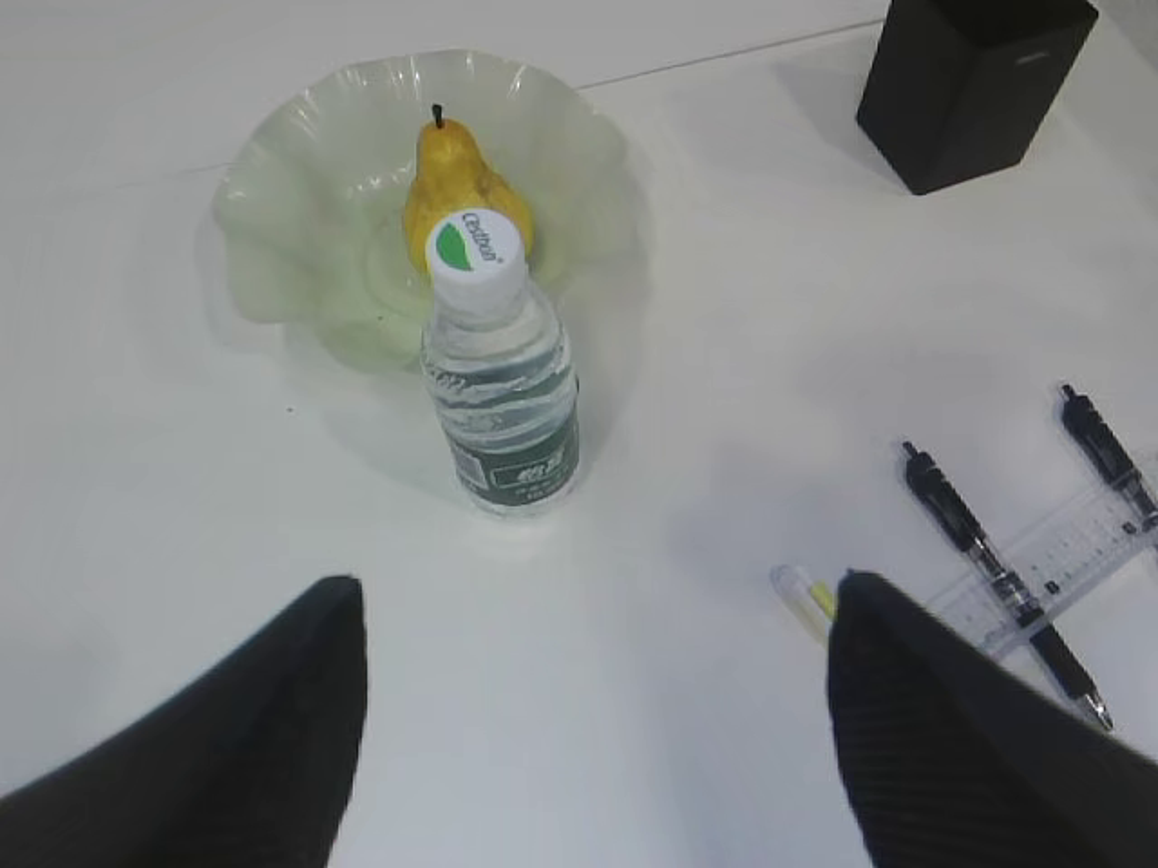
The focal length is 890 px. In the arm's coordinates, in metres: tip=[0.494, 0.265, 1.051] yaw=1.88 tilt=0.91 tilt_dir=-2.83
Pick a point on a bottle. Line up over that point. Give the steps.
Bottle: pixel (503, 380)
Going straight down, the gripper lands at: (587, 838)
Error right in the image ≈ -0.031 m
Error up in the image ≈ 0.138 m
Image right, in the arm's axes = (cos(yaw), sin(yaw)) = (cos(1.88), sin(1.88)) = (-0.304, 0.953)
Image up, in the arm's axes = (-sin(yaw), cos(yaw)) = (-0.953, -0.304)
Move = error right × image right + error up × image up = -0.031 × (-0.304, 0.953) + 0.138 × (-0.953, -0.304) = (-0.122, -0.071) m
New position = tip + move = (0.494, 0.265) + (-0.122, -0.071) = (0.372, 0.194) m
Length of the move = √((-0.122)² + (-0.071)²) = 0.141 m
Lined up before the move (within 0.02 m)? 0.141 ≥ 0.02, so no
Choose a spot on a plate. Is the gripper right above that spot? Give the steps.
Plate: pixel (292, 237)
Going straight down, the gripper lands at: (587, 838)
Error right in the image ≈ -0.163 m
Error up in the image ≈ 0.292 m
Image right, in the arm's axes = (cos(yaw), sin(yaw)) = (cos(1.88), sin(1.88)) = (-0.304, 0.953)
Image up, in the arm's axes = (-sin(yaw), cos(yaw)) = (-0.953, -0.304)
Move = error right × image right + error up × image up = -0.163 × (-0.304, 0.953) + 0.292 × (-0.953, -0.304) = (-0.229, -0.244) m
New position = tip + move = (0.494, 0.265) + (-0.229, -0.244) = (0.265, 0.021) m
Length of the move = √((-0.229)² + (-0.244)²) = 0.335 m
Lined up (within 0.02 m)? 0.335 ≥ 0.02, so no
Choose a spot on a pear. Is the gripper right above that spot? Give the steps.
Pear: pixel (449, 172)
Going straight down, the gripper lands at: (587, 838)
Error right in the image ≈ -0.069 m
Error up in the image ≈ 0.288 m
Image right, in the arm's axes = (cos(yaw), sin(yaw)) = (cos(1.88), sin(1.88)) = (-0.304, 0.953)
Image up, in the arm's axes = (-sin(yaw), cos(yaw)) = (-0.953, -0.304)
Move = error right × image right + error up × image up = -0.069 × (-0.304, 0.953) + 0.288 × (-0.953, -0.304) = (-0.253, -0.153) m
New position = tip + move = (0.494, 0.265) + (-0.253, -0.153) = (0.241, 0.112) m
Length of the move = √((-0.253)² + (-0.153)²) = 0.296 m
Lined up (within 0.02 m)? 0.296 ≥ 0.02, so no
